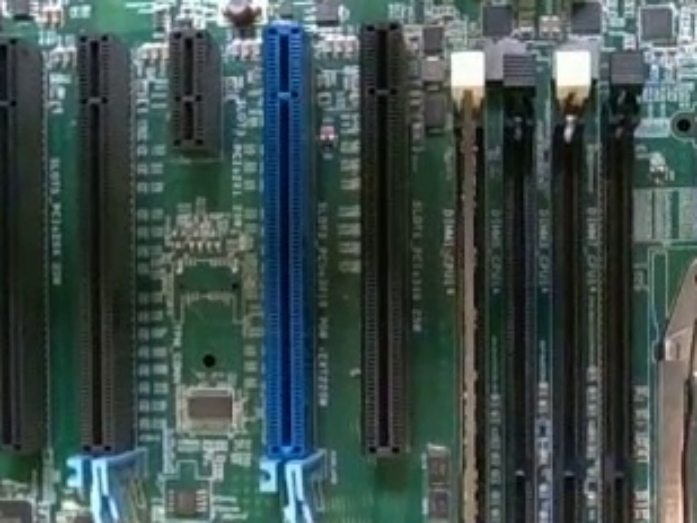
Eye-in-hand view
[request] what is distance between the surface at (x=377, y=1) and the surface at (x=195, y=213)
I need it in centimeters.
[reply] 6.1 centimeters
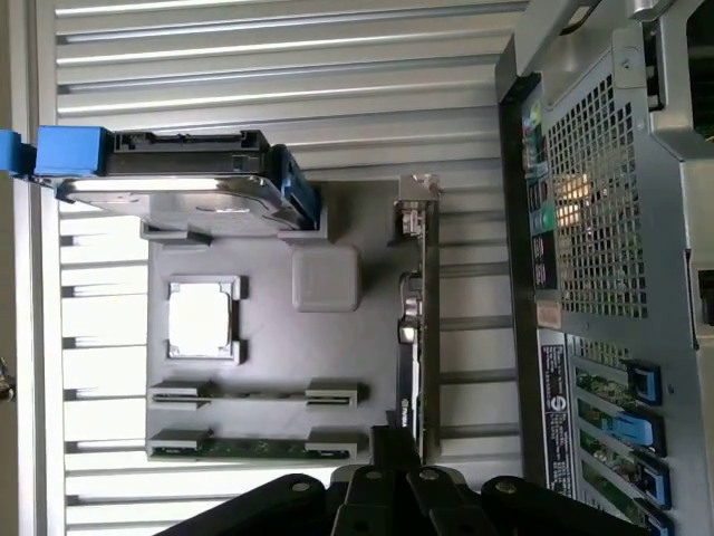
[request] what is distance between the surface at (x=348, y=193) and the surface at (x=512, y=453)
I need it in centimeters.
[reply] 22.6 centimeters
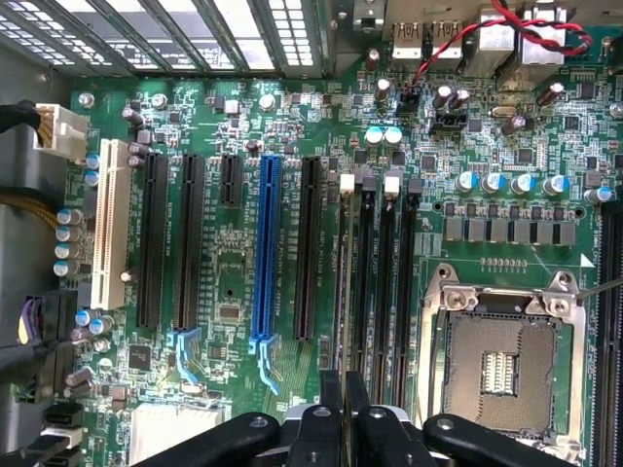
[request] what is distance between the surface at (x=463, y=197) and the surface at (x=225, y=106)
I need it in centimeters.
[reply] 13.0 centimeters
